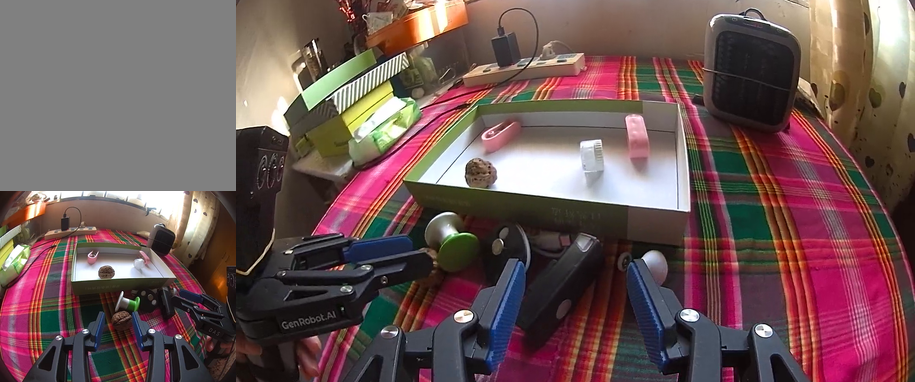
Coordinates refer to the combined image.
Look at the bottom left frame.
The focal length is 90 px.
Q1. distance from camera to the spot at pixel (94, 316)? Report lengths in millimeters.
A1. 135

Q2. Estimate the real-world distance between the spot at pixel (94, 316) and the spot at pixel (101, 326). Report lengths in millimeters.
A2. 43

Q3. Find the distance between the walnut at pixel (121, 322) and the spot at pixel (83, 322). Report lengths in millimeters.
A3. 57

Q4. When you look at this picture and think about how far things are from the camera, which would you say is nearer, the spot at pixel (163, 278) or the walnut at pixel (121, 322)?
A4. walnut at pixel (121, 322)

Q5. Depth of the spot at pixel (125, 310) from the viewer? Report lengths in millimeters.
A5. 137

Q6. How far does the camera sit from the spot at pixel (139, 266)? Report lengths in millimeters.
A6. 228

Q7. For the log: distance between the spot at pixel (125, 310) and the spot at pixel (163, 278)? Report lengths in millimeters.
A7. 120

